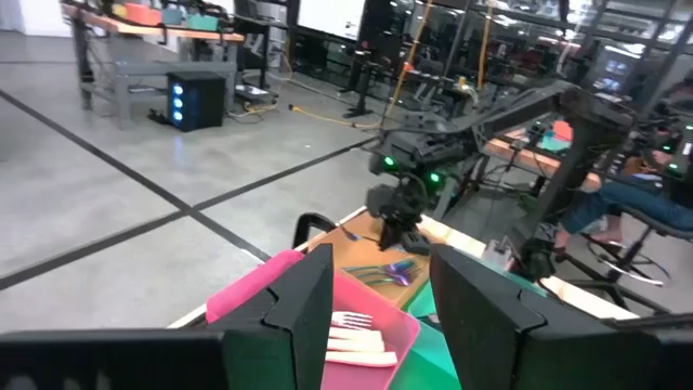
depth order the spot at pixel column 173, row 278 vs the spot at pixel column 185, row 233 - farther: The spot at pixel column 185, row 233
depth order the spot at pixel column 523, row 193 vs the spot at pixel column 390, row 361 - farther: The spot at pixel column 523, row 193
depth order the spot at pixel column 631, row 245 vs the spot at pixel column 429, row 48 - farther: The spot at pixel column 429, row 48
